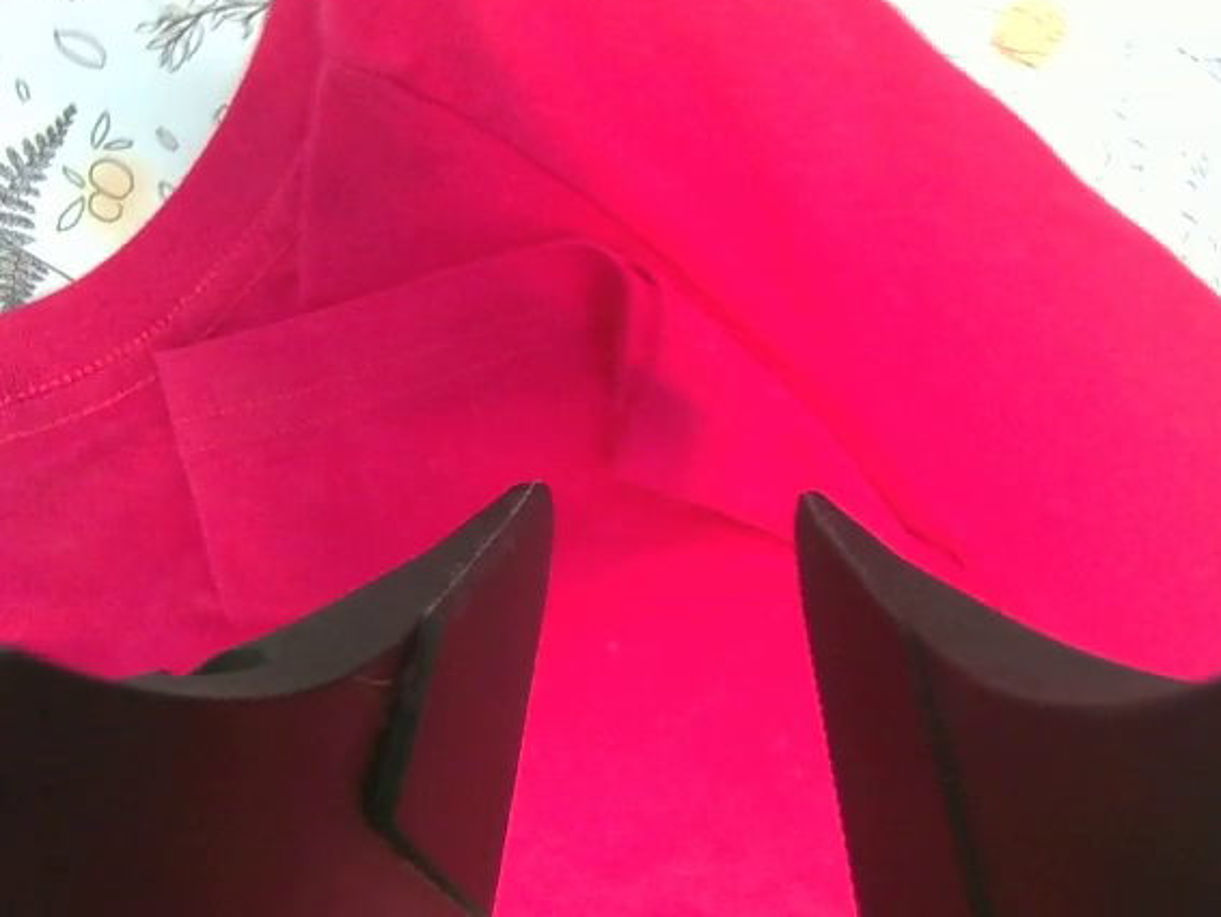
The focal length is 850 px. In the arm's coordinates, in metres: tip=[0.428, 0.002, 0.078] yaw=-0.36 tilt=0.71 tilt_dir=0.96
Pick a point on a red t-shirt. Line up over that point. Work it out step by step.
Red t-shirt: pixel (587, 193)
Going straight down, the gripper lands at: (620, 439)
Offset right in the picture ≈ -0.007 m
Offset up in the picture ≈ 0.057 m
Picture right, in the arm's axes = (cos(yaw), sin(yaw)) = (cos(-0.36), sin(-0.36)) = (0.936, -0.352)
Picture up, in the arm's axes = (-sin(yaw), cos(yaw)) = (0.352, 0.936)
Move = offset right × picture right + offset up × picture up = -0.007 × (0.936, -0.352) + 0.057 × (0.352, 0.936) = (0.014, 0.056) m
Goal = tip + move = (0.428, 0.002) + (0.014, 0.056) = (0.442, 0.058) m
Distance to move = √(0.014² + 0.056²) = 0.058 m
Already lined up (within 0.02 m)? 0.058 ≥ 0.02, so no
